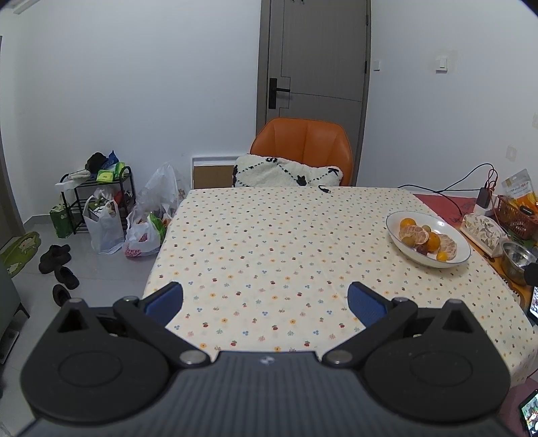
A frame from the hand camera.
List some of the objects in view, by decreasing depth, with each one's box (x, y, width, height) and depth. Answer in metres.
- black metal rack: [60, 166, 76, 68]; 1.741 m
- white plastic bag: [123, 163, 60, 94]; 1.600 m
- green box: [49, 205, 24, 33]; 1.552 m
- white plastic bag: [83, 196, 41, 58]; 1.490 m
- black shoe: [40, 244, 30, 18]; 1.357 m
- black shoe: [54, 266, 25, 24]; 1.173 m
- orange leather chair: [250, 118, 103, 68]; 1.114 m
- black shoe: [52, 284, 19, 23]; 1.049 m
- black and white cushion: [233, 154, 110, 33]; 1.043 m
- white fruit bowl: [386, 211, 85, 58]; 0.492 m
- orange fruit: [400, 218, 16, 11]; 0.488 m
- orange fruit: [426, 232, 14, 20]; 0.419 m
- orange fruit: [436, 251, 12, 11]; 0.396 m

